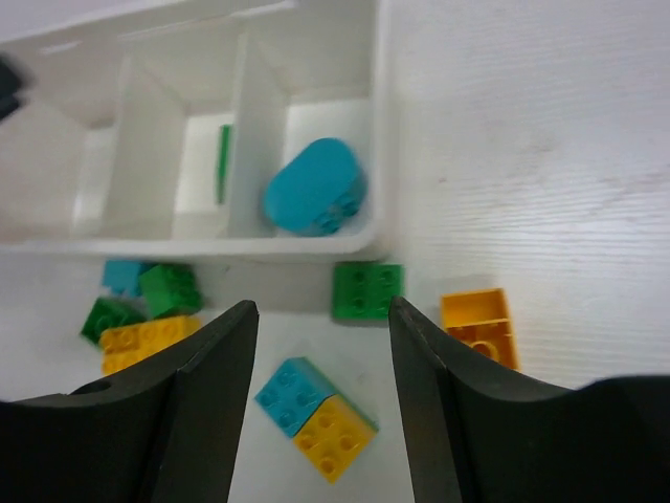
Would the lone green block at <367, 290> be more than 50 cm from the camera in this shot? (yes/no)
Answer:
No.
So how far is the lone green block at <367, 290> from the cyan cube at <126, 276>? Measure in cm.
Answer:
Looks like 16.6 cm.
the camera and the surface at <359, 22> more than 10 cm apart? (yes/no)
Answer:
Yes.
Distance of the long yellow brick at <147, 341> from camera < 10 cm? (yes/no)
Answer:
No.
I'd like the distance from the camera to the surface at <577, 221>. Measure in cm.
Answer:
I'd estimate 22.7 cm.
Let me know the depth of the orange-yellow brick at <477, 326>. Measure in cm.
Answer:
Looks like 19.7 cm.
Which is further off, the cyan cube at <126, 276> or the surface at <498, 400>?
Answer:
The farther one is the cyan cube at <126, 276>.
